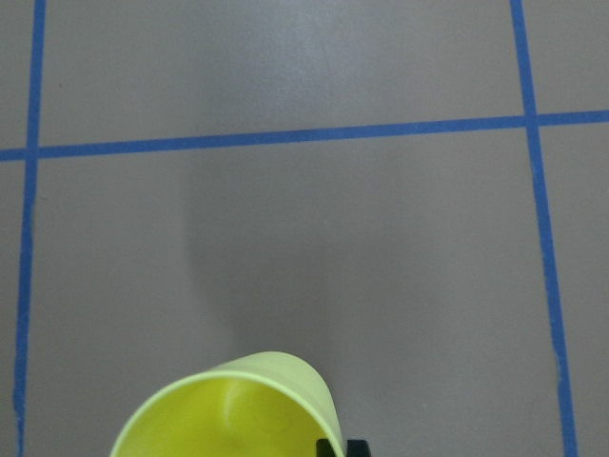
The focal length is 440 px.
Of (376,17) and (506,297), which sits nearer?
(506,297)

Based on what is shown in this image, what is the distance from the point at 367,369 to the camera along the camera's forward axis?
0.33m

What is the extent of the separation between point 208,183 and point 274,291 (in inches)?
3.98

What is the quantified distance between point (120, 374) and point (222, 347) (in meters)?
0.08

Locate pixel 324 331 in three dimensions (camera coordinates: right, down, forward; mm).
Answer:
(15, 80, 335)

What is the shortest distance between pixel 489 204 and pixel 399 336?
126mm

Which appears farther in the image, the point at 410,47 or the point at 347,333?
the point at 410,47

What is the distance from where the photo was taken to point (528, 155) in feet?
1.15

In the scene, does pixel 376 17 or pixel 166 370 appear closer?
pixel 166 370

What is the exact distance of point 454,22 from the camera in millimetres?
367

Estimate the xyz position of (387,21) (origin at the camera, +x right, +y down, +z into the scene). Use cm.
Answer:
(7.0, -17.2, 36.8)

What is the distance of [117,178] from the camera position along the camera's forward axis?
0.35 m

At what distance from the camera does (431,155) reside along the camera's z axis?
1.155 feet

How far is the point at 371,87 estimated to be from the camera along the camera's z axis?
1.182ft

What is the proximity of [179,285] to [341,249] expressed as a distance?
128mm

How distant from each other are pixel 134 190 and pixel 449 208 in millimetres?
250

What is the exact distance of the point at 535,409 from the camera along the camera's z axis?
1.069 feet

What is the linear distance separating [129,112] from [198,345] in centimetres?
19.5

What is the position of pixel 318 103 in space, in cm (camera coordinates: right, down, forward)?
(1.1, -10.1, 35.9)

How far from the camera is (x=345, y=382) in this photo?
0.33 meters

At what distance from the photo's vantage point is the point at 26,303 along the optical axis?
13.35 inches
